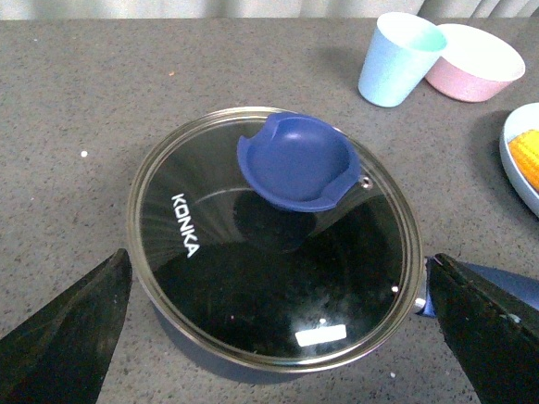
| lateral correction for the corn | Right. |
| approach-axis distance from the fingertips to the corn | 257 mm. |
